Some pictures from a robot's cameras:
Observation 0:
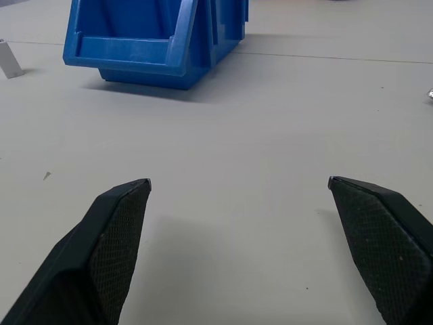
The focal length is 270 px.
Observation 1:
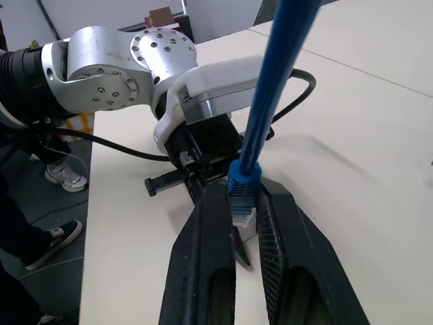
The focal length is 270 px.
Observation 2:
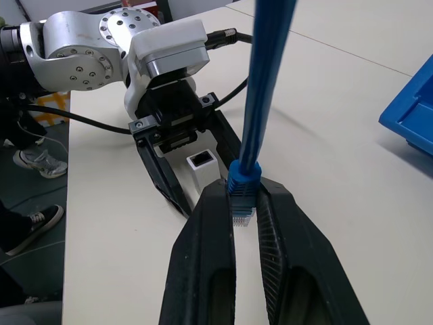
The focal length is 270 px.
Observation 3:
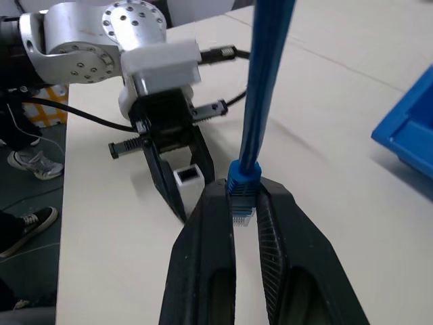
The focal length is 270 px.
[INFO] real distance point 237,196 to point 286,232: 0.027 m
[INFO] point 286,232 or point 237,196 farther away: Point 237,196
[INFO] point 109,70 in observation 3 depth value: 0.240 m
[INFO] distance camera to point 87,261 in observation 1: 0.231 m
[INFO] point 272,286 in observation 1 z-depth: 0.068 m
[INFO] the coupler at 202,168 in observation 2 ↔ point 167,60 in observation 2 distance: 0.080 m
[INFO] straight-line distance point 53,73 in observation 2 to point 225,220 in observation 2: 0.242 m
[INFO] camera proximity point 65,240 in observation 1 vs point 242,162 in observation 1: Point 242,162 in observation 1
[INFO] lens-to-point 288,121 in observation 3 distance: 0.321 m
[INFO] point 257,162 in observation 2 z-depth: 0.086 m
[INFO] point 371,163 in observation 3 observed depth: 0.259 m
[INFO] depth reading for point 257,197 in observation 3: 0.089 m
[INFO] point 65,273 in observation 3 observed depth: 0.216 m
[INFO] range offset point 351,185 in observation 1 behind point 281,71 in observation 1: 0.182 m
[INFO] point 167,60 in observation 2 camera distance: 0.164 m
